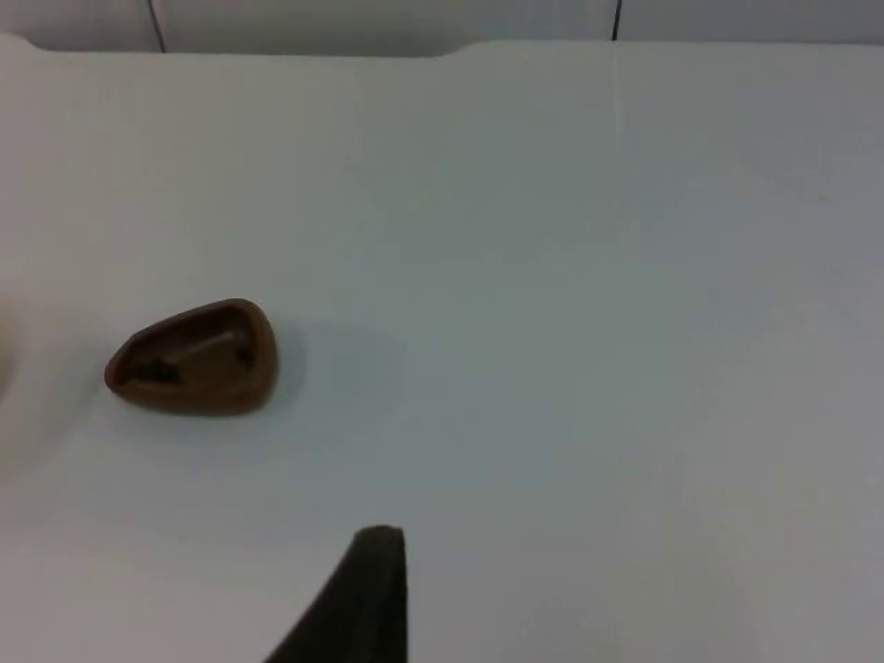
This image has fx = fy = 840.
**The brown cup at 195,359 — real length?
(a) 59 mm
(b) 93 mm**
(b) 93 mm

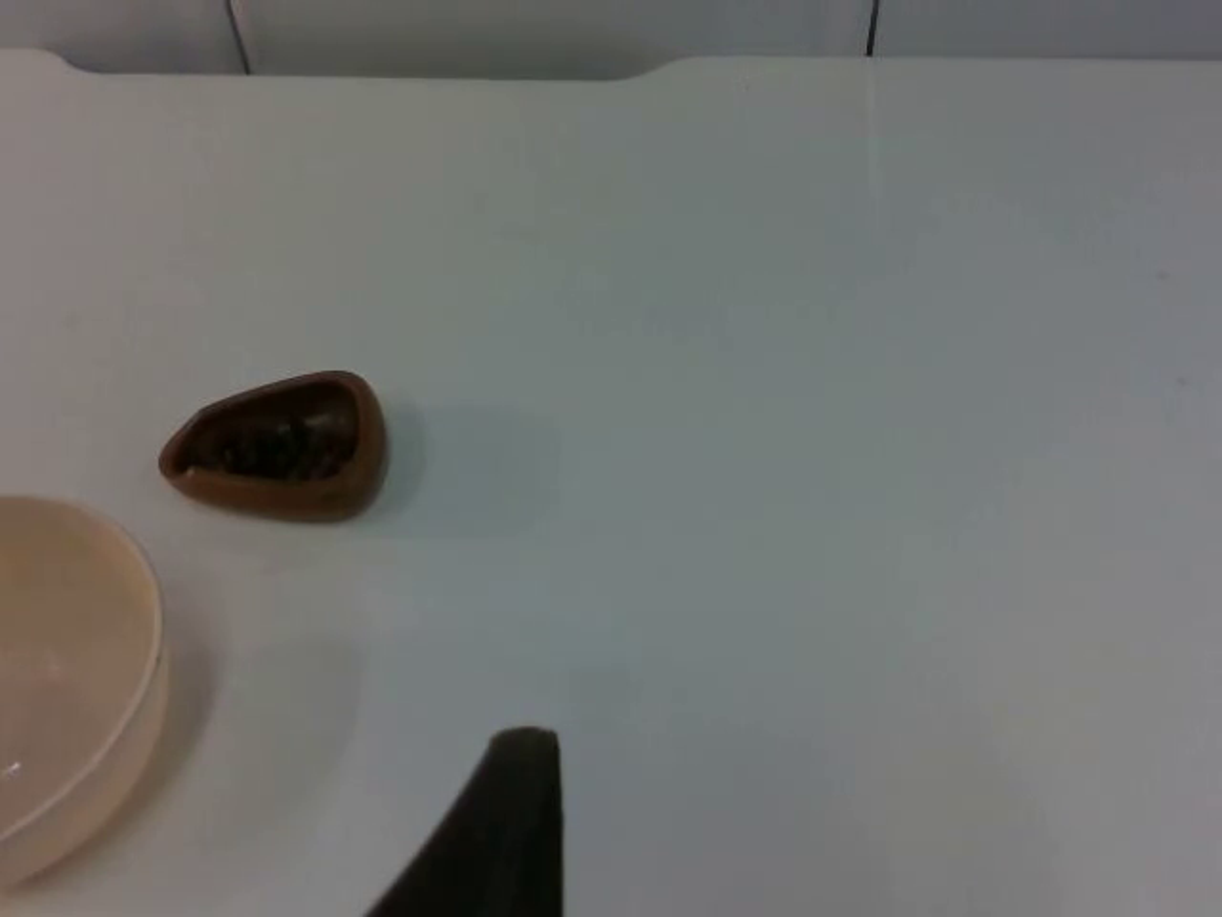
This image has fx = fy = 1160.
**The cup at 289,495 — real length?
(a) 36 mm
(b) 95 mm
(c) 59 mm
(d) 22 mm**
(b) 95 mm

